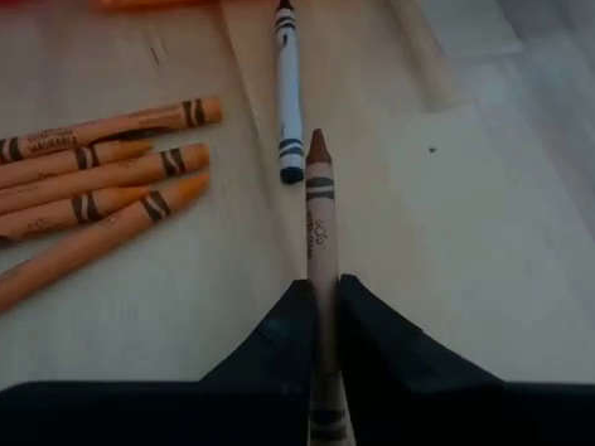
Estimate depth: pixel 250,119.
153 mm

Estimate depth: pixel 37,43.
152 mm

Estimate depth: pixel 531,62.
191 mm

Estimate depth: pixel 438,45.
185 mm

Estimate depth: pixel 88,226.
127 mm

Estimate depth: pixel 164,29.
164 mm

